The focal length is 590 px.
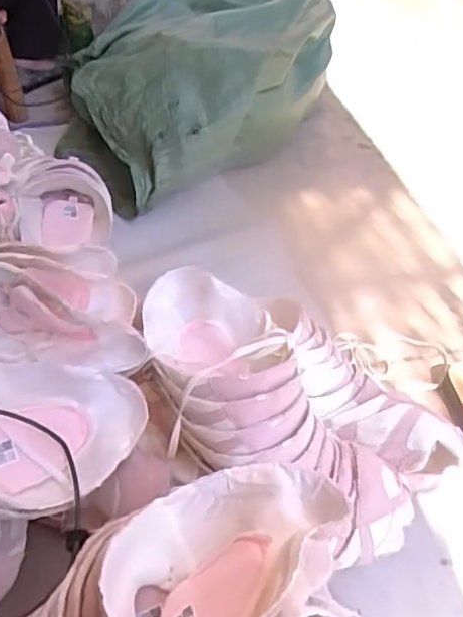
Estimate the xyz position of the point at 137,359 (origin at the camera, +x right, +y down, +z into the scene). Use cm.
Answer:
(-11.1, 5.9, 70.4)

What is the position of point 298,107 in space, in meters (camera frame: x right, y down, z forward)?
(0.155, -0.463, 1.326)

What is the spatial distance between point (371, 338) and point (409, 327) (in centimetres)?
7.5

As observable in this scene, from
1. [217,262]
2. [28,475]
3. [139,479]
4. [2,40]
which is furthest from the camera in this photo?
[2,40]

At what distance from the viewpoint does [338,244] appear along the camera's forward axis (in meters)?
1.135

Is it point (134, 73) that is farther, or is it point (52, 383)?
point (134, 73)

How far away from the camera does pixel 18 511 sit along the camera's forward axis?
0.599m

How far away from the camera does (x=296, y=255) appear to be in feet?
3.621

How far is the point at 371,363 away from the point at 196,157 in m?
0.506

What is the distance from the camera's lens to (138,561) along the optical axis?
51.1 centimetres

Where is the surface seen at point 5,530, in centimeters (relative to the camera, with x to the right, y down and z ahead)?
(-23.4, 22.9, 63.8)

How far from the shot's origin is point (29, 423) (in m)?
0.641

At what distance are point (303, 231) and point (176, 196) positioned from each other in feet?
0.921

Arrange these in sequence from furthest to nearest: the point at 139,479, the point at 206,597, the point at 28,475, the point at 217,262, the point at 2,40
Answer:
the point at 2,40
the point at 217,262
the point at 139,479
the point at 28,475
the point at 206,597

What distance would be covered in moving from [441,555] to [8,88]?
4.034 feet

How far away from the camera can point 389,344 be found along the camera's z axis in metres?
1.004

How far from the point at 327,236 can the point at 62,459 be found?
69.4 cm

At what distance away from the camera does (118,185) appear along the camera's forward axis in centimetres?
122.4

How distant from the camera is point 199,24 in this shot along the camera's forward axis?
45.55 inches

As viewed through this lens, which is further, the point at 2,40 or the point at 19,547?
the point at 2,40

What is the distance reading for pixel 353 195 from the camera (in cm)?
130.0

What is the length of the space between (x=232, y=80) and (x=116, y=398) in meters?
0.648
